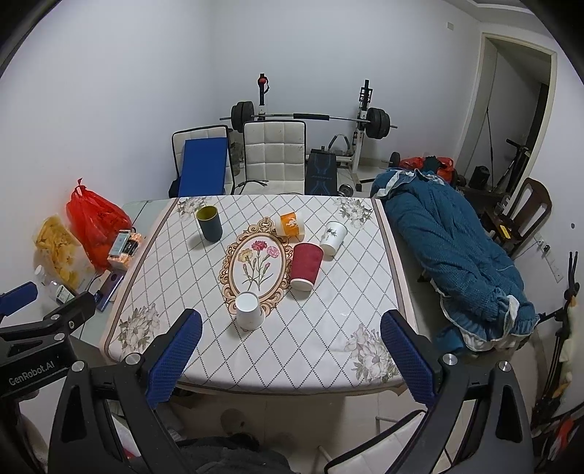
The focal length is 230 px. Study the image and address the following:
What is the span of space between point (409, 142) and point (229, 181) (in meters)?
2.24

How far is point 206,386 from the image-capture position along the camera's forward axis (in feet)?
1.52

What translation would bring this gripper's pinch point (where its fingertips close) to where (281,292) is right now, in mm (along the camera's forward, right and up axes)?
(487, -23, -87)

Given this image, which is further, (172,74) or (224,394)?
(172,74)

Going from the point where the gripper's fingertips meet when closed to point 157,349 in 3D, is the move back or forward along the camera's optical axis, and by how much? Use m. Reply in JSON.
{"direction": "back", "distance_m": 0.049}

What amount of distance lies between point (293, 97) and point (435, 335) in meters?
2.47

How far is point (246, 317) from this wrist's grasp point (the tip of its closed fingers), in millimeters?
401

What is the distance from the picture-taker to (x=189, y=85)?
129.3cm

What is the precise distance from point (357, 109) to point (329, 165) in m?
0.76

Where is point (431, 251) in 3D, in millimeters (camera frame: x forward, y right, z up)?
(1211, 883, -24)

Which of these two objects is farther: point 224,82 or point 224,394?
point 224,82

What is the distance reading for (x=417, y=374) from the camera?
0.248 feet

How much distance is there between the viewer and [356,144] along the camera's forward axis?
2.18 metres

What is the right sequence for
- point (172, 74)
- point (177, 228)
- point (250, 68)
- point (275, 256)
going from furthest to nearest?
1. point (250, 68)
2. point (172, 74)
3. point (177, 228)
4. point (275, 256)

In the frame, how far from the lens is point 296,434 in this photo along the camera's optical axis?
85.9 cm

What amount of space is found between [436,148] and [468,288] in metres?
2.28

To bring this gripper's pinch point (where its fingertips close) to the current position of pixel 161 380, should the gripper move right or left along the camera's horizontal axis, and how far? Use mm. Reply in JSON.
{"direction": "left", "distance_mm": 55}

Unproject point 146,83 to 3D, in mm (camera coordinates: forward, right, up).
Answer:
(813, -808, 924)

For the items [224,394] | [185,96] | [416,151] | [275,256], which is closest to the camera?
[224,394]

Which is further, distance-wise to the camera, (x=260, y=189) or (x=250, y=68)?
(x=250, y=68)

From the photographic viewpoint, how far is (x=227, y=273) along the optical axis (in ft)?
2.15

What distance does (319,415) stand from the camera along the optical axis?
3.062 ft

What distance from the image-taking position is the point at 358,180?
90.15 inches

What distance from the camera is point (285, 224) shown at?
27.69 inches

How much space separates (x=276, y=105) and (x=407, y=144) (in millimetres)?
1647

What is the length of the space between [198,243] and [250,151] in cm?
91.7

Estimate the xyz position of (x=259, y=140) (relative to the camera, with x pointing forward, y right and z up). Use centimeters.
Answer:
(135.5, -20.2, 70.3)
